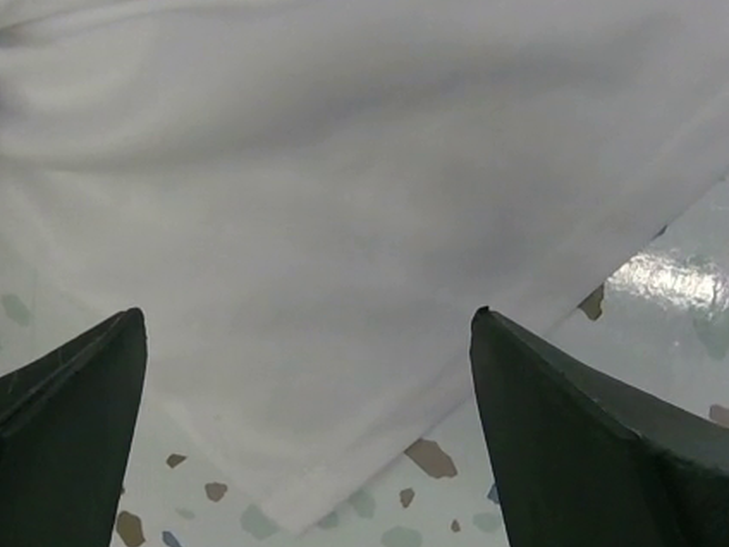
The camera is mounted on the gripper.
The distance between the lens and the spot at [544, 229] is 8.2 in.
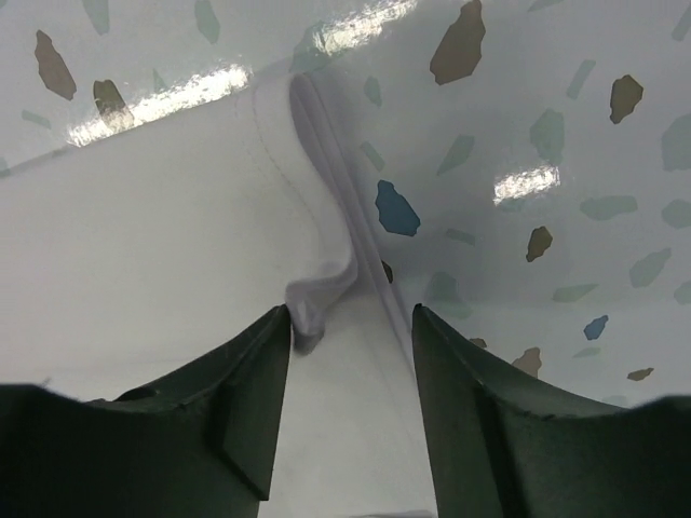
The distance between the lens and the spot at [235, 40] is 5.1 in.
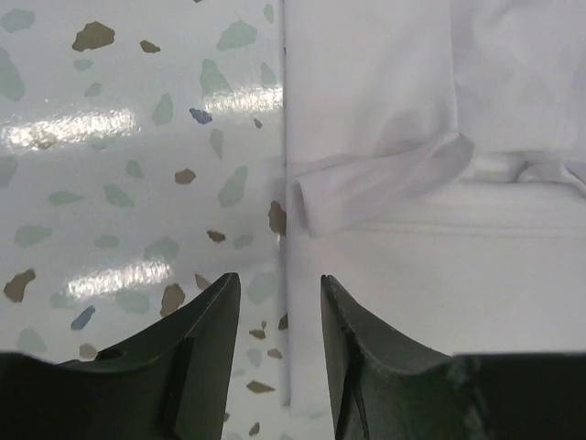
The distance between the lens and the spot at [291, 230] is 8.0 in.
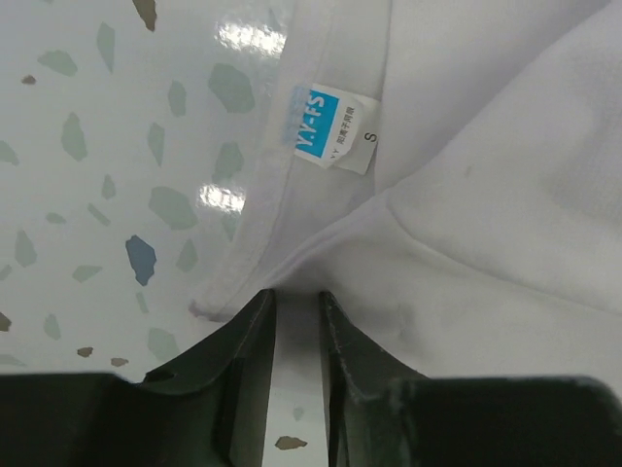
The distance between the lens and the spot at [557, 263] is 5.2 in.
